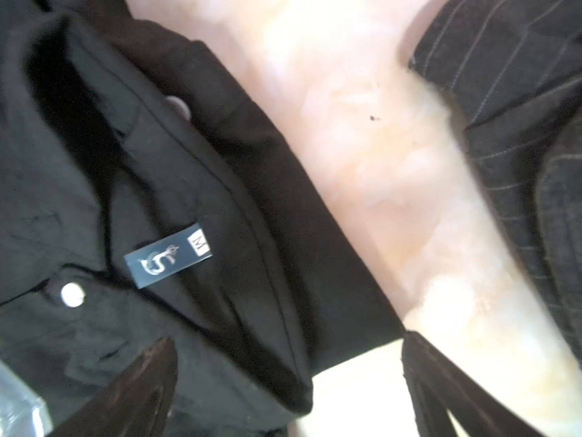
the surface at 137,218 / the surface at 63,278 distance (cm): 5
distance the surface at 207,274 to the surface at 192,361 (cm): 4
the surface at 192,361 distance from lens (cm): 12
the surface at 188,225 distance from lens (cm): 12
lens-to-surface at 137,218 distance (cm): 11
